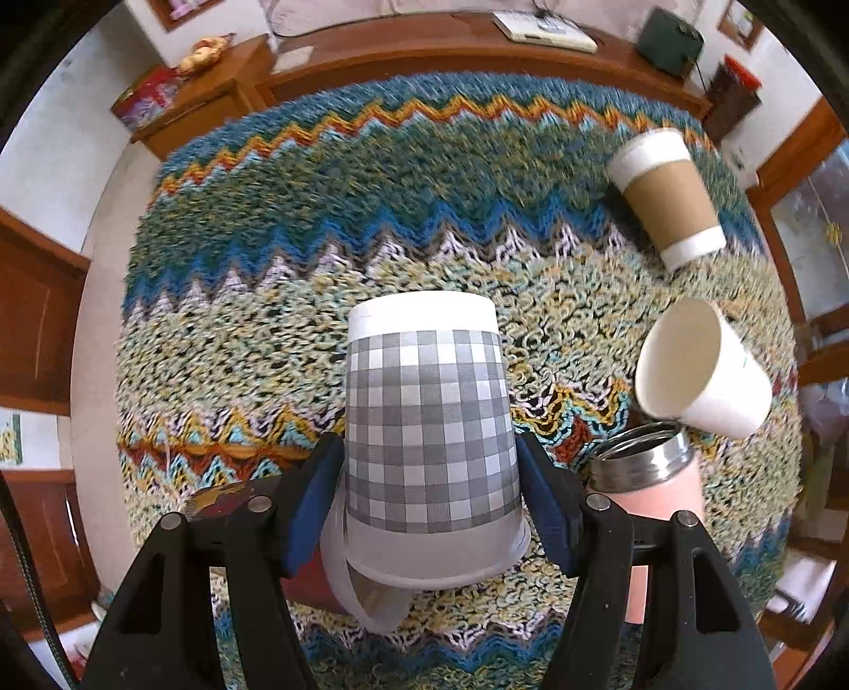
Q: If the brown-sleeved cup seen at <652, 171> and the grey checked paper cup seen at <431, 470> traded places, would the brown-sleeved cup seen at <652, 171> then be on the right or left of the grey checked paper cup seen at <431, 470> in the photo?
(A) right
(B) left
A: B
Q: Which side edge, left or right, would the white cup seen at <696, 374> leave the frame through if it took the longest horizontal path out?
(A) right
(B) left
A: B
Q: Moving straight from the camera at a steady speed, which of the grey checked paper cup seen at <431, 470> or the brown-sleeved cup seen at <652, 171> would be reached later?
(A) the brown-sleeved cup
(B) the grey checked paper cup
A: A
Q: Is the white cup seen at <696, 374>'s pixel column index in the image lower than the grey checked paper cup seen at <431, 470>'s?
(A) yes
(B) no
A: B
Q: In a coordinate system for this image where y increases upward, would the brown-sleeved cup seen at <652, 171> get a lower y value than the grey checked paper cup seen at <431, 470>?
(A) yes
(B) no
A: B
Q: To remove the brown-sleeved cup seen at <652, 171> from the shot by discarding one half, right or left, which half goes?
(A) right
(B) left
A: A
